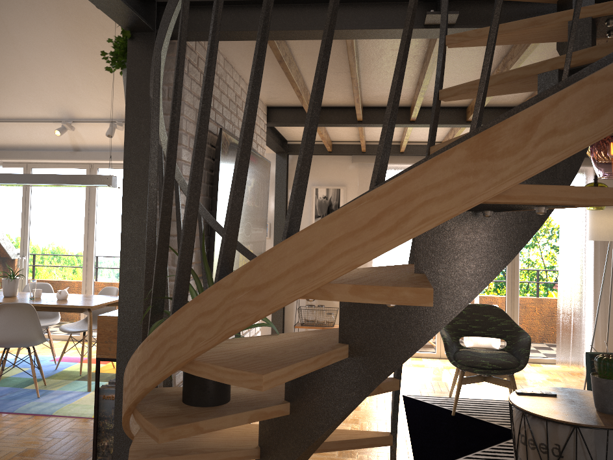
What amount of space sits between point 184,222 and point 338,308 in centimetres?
521

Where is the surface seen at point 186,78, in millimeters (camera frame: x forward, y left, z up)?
(2750, 576, 726)

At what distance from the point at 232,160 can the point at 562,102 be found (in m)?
2.31

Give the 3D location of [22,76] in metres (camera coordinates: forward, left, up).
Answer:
(6.29, 3.12, 1.68)

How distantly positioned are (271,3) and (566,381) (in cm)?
562

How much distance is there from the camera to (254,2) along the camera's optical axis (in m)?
2.60

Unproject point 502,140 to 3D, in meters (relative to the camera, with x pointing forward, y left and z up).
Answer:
(1.21, -0.42, 0.19)

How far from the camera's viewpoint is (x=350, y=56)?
9.85ft

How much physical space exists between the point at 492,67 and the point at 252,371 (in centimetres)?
282

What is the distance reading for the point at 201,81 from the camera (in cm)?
299

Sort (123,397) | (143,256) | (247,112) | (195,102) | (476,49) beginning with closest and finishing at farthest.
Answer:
1. (247,112)
2. (123,397)
3. (143,256)
4. (195,102)
5. (476,49)

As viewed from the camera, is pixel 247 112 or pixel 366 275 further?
pixel 366 275

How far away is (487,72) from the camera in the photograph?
1283 mm

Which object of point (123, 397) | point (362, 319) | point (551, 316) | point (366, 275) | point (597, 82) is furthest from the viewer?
point (551, 316)

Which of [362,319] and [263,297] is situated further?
[362,319]

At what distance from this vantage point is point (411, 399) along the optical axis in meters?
5.09

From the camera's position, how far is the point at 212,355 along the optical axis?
1585 mm

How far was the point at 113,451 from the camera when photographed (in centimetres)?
263

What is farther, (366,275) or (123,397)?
(123,397)

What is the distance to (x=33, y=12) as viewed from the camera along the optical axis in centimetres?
565

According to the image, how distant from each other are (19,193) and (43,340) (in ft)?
10.8

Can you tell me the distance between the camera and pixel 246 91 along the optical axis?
4019 millimetres

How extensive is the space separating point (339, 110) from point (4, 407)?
3568 millimetres
